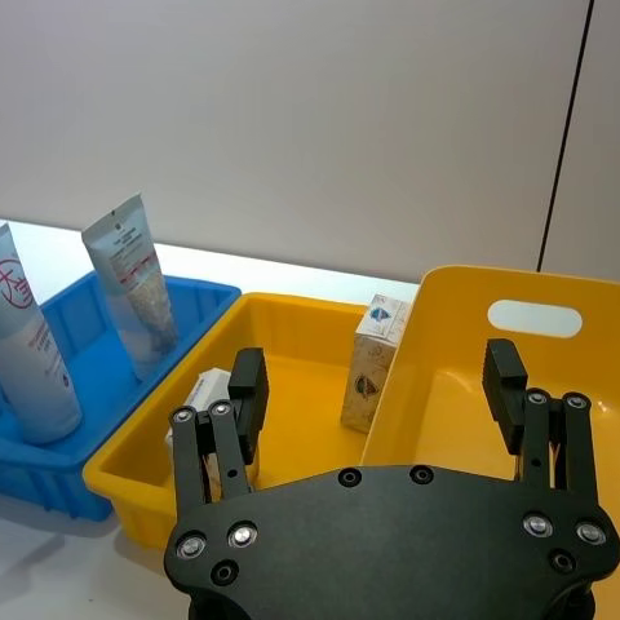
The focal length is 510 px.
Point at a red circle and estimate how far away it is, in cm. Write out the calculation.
Position in the image: (13, 283)
Endpoints: (2, 259), (21, 308)
Span in pixels = sqrt((21 - 2)^2 + (308 - 259)^2) = 53 px
Physical span ≈ 3.7 cm
Distance from the camera = focal length * physical span / span in pixels = 510 * 3.7 / 53 = 35.6 cm
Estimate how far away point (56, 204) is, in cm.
79.3
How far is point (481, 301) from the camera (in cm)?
46.0
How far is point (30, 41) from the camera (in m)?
0.648
